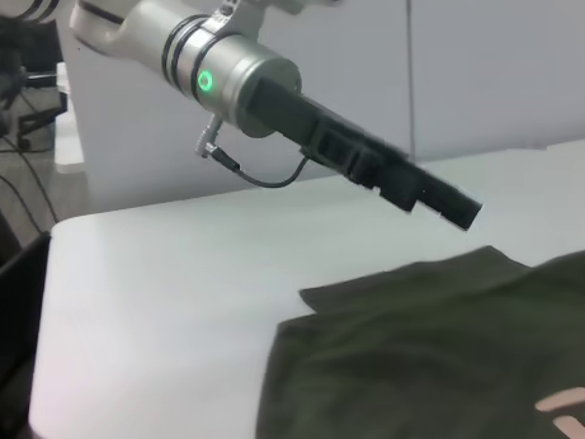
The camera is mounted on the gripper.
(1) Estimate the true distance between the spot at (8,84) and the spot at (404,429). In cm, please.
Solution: 160.3 cm
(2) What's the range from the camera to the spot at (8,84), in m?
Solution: 1.821 m
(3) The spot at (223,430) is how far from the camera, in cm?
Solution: 49.0 cm
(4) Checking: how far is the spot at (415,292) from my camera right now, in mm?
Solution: 623 mm
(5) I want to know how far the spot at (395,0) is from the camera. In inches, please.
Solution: 35.1 in
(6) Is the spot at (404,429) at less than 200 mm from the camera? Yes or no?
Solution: no
